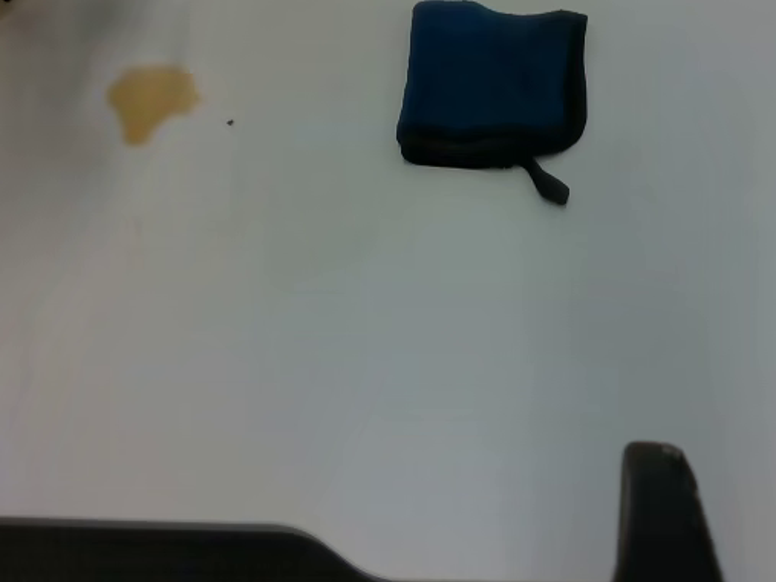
In reality, the stain at (147, 95) is 5.0 centimetres wide.
In camera coordinates, the stain at (147, 95) has a depth of 58.4 centimetres.
